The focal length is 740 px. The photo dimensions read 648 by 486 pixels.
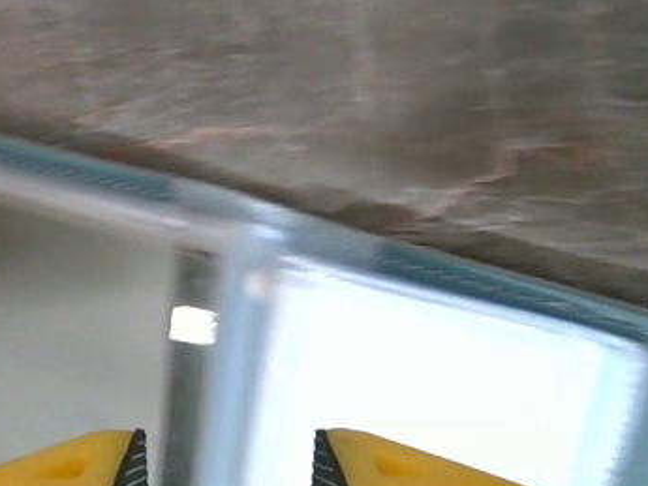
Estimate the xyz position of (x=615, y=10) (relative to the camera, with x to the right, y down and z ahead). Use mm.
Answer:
(42, -34, 112)

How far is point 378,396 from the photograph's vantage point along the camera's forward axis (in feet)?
0.442

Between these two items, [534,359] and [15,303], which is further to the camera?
[15,303]

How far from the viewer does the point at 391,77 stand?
124 mm

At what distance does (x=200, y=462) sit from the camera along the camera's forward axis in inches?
5.80

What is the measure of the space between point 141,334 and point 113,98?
0.155 ft

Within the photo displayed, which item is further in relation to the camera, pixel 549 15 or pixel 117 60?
pixel 117 60

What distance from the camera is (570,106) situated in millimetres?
118

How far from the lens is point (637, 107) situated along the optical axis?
0.115 metres

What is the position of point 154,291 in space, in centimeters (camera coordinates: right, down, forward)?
(-3.2, 0.9, 13.8)

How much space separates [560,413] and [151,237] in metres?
0.076

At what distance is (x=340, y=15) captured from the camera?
12.4 centimetres

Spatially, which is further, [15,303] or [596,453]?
[15,303]

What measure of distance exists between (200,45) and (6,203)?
0.173 feet

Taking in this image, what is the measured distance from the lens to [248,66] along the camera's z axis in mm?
131

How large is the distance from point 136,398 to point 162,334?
0.054 feet

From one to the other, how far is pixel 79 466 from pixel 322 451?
28 millimetres

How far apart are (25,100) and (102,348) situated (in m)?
0.055

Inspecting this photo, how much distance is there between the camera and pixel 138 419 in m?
0.148

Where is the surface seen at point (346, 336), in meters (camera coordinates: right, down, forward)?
(0.003, 0.016, 0.133)

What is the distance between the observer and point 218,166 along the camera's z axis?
5.49 inches
